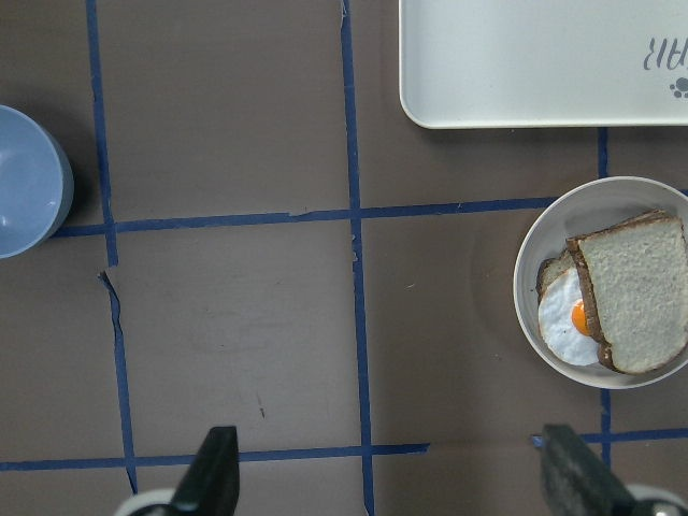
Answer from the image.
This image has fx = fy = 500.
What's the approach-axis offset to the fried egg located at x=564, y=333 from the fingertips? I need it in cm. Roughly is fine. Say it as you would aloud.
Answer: Thirty-one centimetres.
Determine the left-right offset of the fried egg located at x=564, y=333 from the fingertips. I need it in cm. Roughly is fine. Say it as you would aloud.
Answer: Right: nineteen centimetres.
